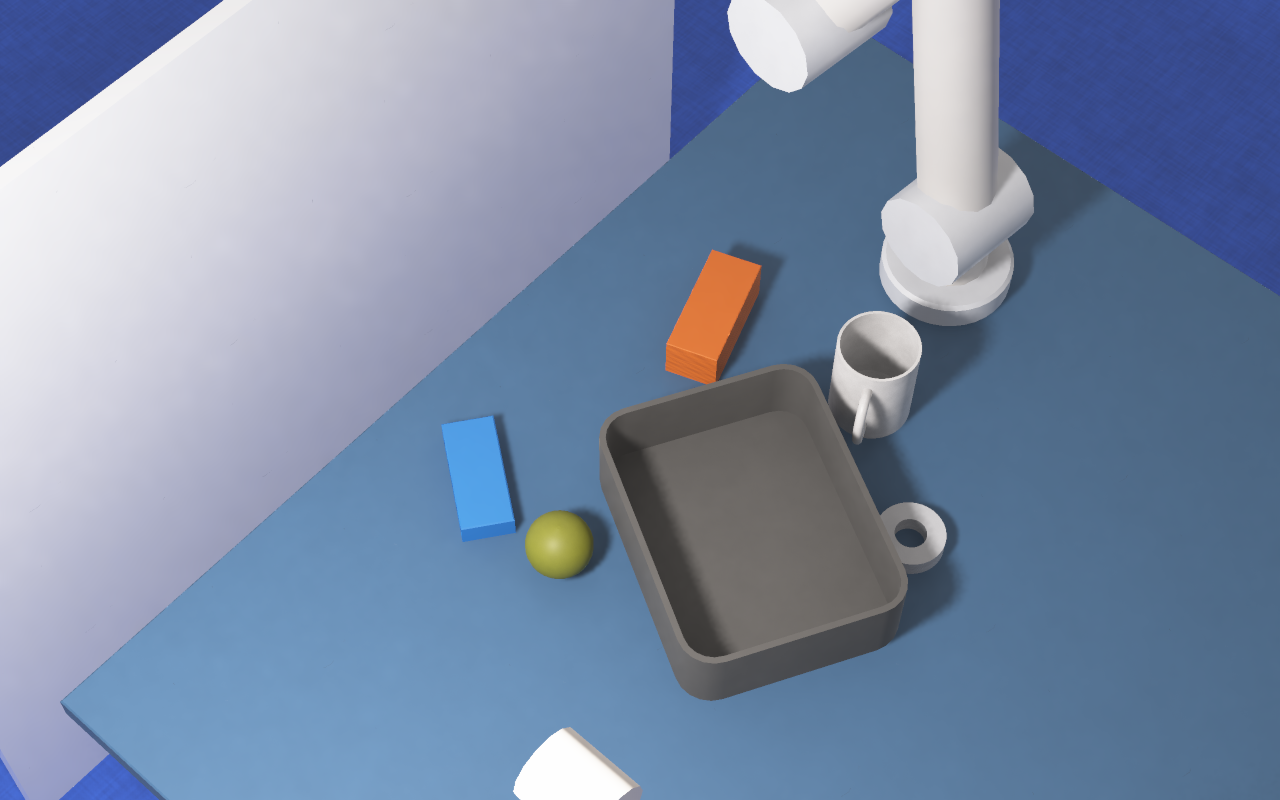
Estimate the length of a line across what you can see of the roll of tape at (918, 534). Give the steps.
True size ≈ 7.0 cm
Endpoints: (904, 503), (932, 565)
Size in the image = √((932 − 904)² + (565 − 503)²) = 68 px
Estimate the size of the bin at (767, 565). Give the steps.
True size ≈ 30.4 cm
Endpoints: (697, 387), (809, 671)
Size in the image = √((809 − 697)² + (671 − 387)²) = 305 px
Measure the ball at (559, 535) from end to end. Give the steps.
True size ≈ 6.5 cm
Endpoints: (559, 510), (559, 578)
Size in the image = 578 − 510 = 68 px
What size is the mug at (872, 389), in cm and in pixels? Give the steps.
True size ≈ 12.8 cm
Endpoints: (864, 437), (885, 312)
Size in the image = √((885 − 864)² + (437 − 312)²) = 127 px
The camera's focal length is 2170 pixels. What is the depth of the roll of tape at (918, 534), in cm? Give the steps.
Distance from the camera = focal length × true size / size in the image = 2170 × 7.0 / 68 = 223.4 cm
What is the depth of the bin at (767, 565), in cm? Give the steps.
Distance from the camera = focal length × true size / size in the image = 2170 × 30.4 / 305 = 216.3 cm
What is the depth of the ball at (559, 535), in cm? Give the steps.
Distance from the camera = focal length × true size / size in the image = 2170 × 6.5 / 68 = 207.4 cm
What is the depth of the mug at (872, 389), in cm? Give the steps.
Distance from the camera = focal length × true size / size in the image = 2170 × 12.8 / 127 = 218.7 cm
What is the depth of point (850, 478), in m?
2.103
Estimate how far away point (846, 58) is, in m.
2.482
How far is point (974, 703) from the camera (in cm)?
204.6
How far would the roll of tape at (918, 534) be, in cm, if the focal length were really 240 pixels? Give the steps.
Distance from the camera = focal length × true size / size in the image = 240 × 7.0 / 68 = 24.7 cm
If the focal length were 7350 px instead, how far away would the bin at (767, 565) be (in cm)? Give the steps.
Distance from the camera = focal length × true size / size in the image = 7350 × 30.4 / 305 = 732.6 cm
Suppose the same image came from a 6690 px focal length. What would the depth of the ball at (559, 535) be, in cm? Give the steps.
Distance from the camera = focal length × true size / size in the image = 6690 × 6.5 / 68 = 639.5 cm
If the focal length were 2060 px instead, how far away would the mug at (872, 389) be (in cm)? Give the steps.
Distance from the camera = focal length × true size / size in the image = 2060 × 12.8 / 127 = 207.6 cm
